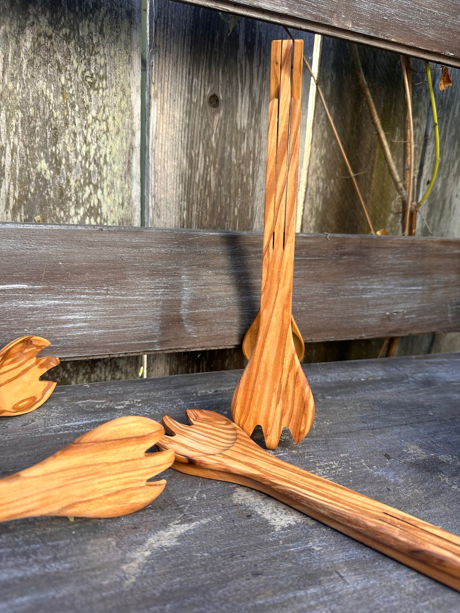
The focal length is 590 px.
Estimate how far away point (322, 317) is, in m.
0.553
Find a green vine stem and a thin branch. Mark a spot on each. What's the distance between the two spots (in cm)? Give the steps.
Green vine stem: at (435, 135), depth ≈ 60.2 cm
Thin branch: at (337, 140), depth ≈ 55.5 cm
Difference in the image plane ≈ 11.0 cm
Depth difference = 60.2 - 55.5 = 4.7 cm
Distance = sqrt(difference in the image plane^2 + depth difference^2) = sqrt(11.0^2 + 4.7^2) = 12.0 cm
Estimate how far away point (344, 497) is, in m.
0.339
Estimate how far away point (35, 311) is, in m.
0.459
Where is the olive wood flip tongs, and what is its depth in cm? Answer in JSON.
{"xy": [275, 341], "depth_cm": 39.9}
